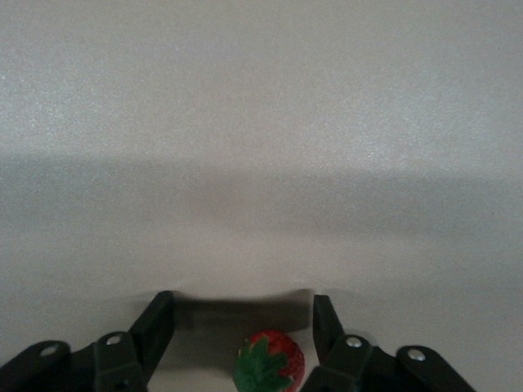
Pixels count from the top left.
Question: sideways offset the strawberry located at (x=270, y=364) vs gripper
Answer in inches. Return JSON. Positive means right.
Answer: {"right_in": 0.5}

